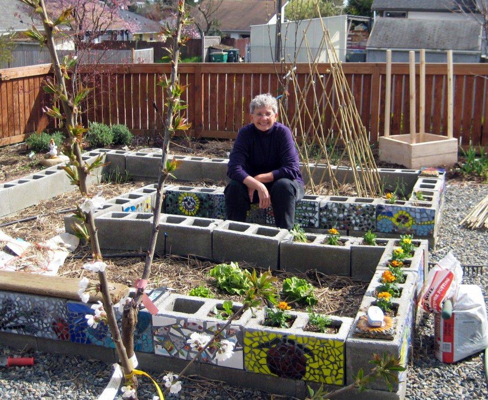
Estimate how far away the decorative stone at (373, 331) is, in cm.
266.8
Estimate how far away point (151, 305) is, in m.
2.051
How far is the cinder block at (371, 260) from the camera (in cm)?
393.4
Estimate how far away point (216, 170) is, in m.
6.332
